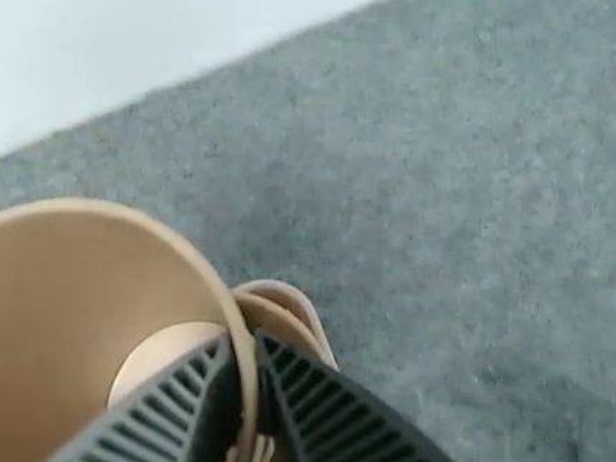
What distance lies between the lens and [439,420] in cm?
34.8

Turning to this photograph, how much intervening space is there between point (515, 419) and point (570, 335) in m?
0.061

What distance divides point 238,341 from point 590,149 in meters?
0.383

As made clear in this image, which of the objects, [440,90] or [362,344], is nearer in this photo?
[362,344]

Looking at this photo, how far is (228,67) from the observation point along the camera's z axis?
47.3 centimetres

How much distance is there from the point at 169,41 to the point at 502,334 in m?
0.314

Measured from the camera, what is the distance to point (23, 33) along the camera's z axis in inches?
16.74

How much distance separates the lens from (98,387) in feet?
0.592

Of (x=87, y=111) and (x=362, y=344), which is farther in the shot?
(x=87, y=111)

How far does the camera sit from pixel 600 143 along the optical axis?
1.449 feet

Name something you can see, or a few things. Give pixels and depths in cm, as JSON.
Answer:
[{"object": "paper cup", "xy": [7, 322], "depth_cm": 15.9}]

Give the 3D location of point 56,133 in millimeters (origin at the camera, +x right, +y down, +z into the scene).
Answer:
(-176, -68, 458)

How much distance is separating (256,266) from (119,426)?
0.967ft

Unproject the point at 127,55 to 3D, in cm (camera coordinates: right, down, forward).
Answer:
(-13.1, -12.7, 47.6)

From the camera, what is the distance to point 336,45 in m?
0.486

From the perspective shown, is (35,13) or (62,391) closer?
(62,391)

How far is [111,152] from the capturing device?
43.5 centimetres

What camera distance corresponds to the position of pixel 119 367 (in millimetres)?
185
